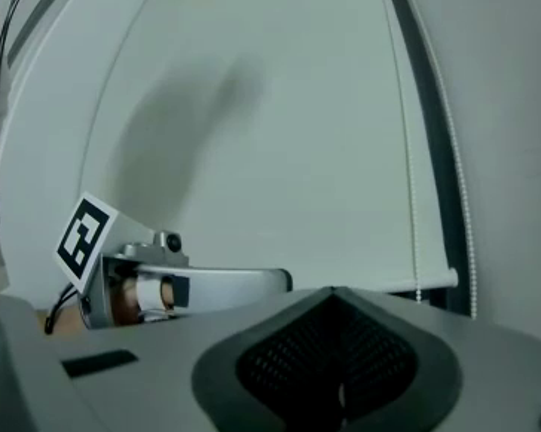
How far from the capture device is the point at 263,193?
1.062 ft

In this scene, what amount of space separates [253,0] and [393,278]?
59.3cm

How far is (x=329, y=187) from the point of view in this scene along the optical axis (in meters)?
0.289

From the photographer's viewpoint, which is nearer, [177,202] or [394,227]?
[394,227]

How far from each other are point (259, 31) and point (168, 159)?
29.0 centimetres

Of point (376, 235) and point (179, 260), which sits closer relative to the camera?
point (179, 260)

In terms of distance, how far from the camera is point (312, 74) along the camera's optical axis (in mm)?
304

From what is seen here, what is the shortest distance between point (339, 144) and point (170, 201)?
29.3 centimetres

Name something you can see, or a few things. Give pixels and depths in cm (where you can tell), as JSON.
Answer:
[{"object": "white blind", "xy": [260, 137], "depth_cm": 32.9}, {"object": "bead cord", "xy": [458, 168]}]

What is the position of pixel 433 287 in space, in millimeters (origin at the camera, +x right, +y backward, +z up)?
(199, -237, -101)

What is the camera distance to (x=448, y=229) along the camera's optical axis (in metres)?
0.229

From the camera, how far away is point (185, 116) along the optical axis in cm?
39.1

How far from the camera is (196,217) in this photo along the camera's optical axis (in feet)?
1.198

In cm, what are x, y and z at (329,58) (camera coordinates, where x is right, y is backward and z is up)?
(8.2, -29.5, 25.1)

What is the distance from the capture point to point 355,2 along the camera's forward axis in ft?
0.923

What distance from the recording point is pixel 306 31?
0.313 meters

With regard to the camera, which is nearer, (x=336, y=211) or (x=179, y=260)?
(x=179, y=260)

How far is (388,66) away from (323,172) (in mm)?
202
